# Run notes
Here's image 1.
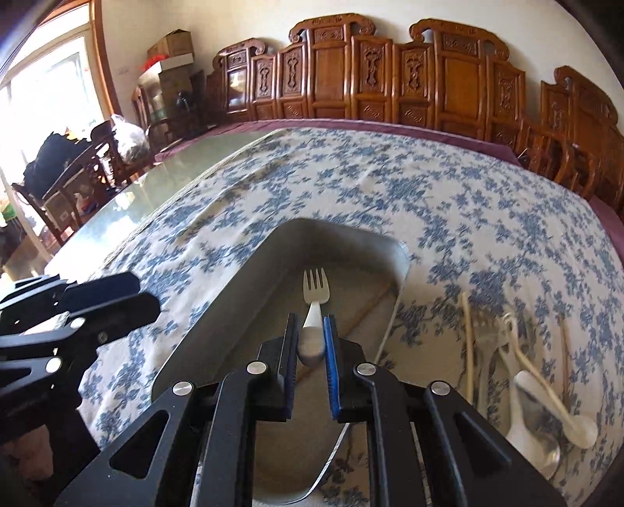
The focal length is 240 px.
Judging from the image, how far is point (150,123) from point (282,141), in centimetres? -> Just about 152.5 cm.
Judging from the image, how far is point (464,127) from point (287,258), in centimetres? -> Roughly 117.6 cm in a straight line.
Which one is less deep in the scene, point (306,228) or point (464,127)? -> Point (306,228) is nearer the lens.
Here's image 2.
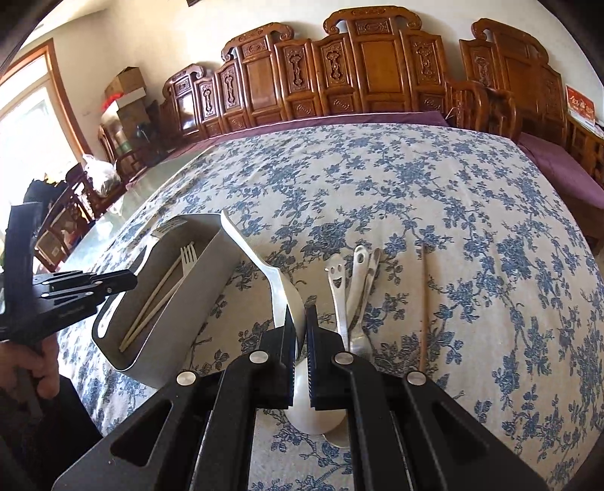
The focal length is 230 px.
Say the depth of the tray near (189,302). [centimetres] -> Depth: 20.4 cm.
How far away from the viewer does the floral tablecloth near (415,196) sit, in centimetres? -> Close to 28.5 cm.
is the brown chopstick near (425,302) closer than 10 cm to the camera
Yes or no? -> no
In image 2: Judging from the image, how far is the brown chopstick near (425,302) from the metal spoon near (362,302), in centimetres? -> roughly 5.8 cm
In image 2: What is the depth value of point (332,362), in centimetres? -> 7.8 cm or so.
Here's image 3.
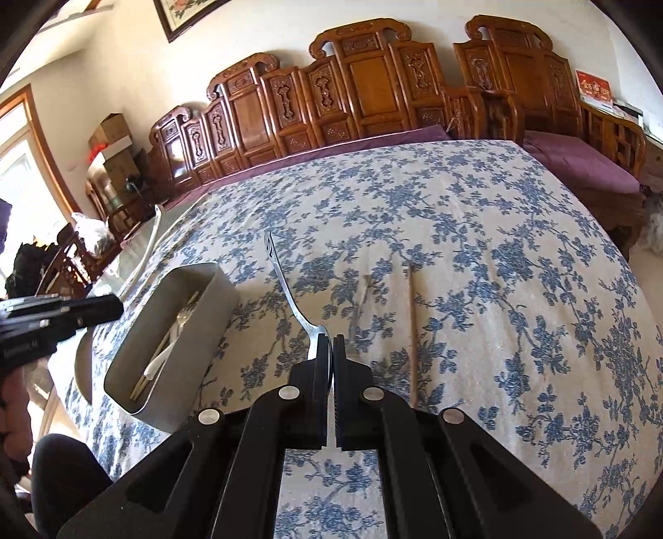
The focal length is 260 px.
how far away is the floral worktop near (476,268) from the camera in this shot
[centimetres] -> Estimated at 23.7 cm.
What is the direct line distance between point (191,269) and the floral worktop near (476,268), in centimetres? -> Estimated: 35.9 cm.
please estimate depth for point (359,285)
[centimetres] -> Close to 27.1 cm.
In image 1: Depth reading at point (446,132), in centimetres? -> The camera is 89.9 cm from point (446,132).
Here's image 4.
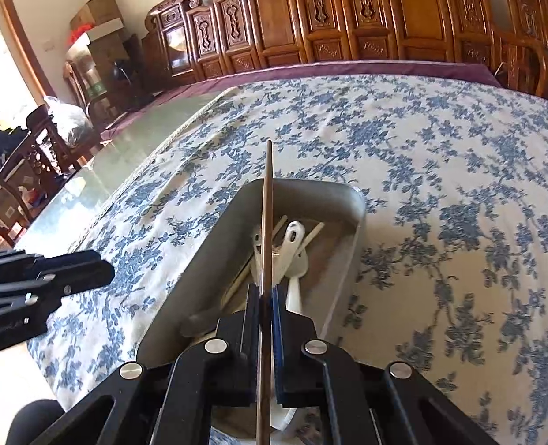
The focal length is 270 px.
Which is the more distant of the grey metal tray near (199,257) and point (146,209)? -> Point (146,209) lies farther out.
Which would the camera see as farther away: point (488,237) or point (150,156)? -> That's point (150,156).
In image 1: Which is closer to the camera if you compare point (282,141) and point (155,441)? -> It's point (155,441).
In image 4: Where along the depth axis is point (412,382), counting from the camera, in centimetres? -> 6.0 cm, roughly.
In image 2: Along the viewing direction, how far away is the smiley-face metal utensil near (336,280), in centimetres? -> 21.5 cm, roughly.
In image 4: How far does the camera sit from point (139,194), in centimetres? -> Looks like 43.2 cm.
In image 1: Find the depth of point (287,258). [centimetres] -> Point (287,258) sits about 23.9 cm away.
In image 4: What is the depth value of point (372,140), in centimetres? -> I'd say 36.1 cm.
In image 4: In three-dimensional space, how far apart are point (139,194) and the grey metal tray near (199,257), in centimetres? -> Roughly 28.4 cm in a straight line.
